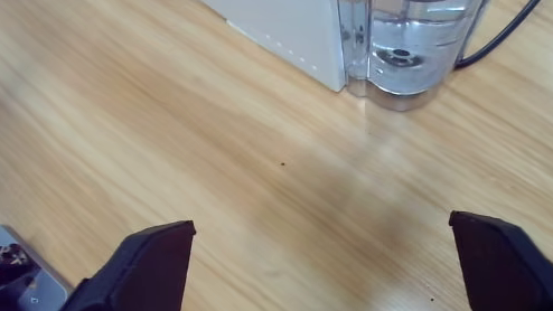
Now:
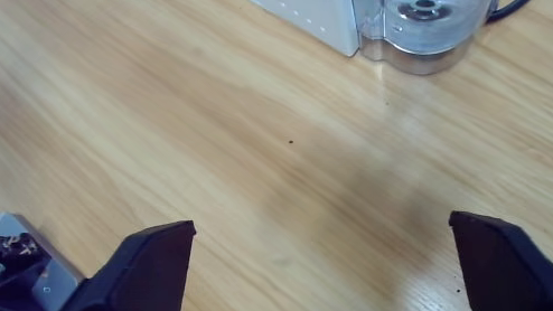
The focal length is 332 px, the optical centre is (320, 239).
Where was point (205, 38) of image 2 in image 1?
[204, 68]
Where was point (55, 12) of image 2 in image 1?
[56, 34]
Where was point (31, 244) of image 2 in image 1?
[21, 254]
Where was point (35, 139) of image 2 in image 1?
[29, 152]
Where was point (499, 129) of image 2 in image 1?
[465, 159]
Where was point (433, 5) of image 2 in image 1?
[408, 54]
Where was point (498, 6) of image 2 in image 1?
[464, 56]
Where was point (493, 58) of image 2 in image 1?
[459, 99]
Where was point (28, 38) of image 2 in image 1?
[27, 56]
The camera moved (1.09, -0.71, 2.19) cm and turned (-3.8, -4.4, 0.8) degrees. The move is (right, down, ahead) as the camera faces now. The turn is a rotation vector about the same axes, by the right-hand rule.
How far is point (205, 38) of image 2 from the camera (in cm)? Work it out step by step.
In image 1: (204, 68)
Lens distortion: small
Corrected for the turn = (204, 68) rotated by (3.8, 4.4, -0.8) degrees = (226, 45)
Disparity in x = 226 - 205 = 21 px
Pixels from centre = 226 - 320 = -94 px
Depth = (focal length * move right - pixels from centre * move ahead) / disparity = (332 * 1.09 - (-94) * 2.19) / 21 = (361.88 - (-205.86)) / 21 = 567.74 / 21 = 27.0 cm
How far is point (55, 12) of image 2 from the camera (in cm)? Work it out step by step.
In image 1: (56, 34)
Lens distortion: too large to triangulate
Depth ≈ 30.6 cm
